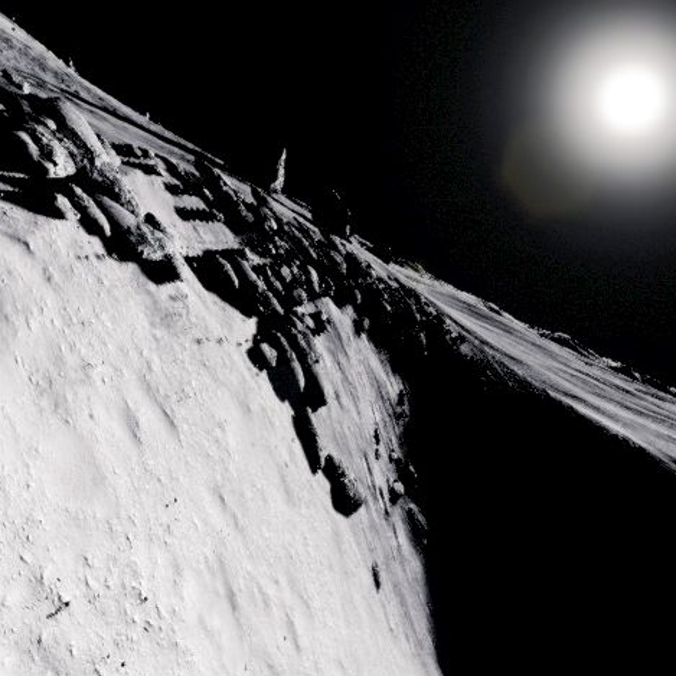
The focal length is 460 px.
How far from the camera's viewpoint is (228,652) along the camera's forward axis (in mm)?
6893

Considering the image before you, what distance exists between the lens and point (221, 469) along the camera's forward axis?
8.95m

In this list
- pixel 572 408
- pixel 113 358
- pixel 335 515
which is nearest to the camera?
pixel 113 358

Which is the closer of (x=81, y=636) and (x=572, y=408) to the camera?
(x=81, y=636)

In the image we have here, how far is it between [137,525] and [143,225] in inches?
244

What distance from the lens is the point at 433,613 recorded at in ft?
59.6

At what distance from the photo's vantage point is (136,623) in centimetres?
548

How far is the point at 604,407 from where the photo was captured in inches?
3044

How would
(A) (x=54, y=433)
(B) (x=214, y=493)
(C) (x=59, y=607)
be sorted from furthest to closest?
1. (B) (x=214, y=493)
2. (A) (x=54, y=433)
3. (C) (x=59, y=607)

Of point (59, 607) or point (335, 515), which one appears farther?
point (335, 515)

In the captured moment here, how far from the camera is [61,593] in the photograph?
15.6 feet

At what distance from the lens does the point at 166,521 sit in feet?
22.3

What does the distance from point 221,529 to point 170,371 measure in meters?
3.02

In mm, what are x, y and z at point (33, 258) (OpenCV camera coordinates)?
(-4261, -1122, 6635)

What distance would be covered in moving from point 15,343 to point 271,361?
7.99 metres

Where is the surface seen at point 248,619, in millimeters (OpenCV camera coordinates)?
(-1460, 4619, 7813)

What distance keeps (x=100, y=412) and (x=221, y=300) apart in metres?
6.60

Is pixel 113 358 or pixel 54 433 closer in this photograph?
pixel 54 433

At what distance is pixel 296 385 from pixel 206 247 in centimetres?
501

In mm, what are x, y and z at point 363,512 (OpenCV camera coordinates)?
(907, 5957, 15971)

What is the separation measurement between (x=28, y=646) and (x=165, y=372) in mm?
4972

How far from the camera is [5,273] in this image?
596cm

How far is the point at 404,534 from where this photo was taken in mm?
18951
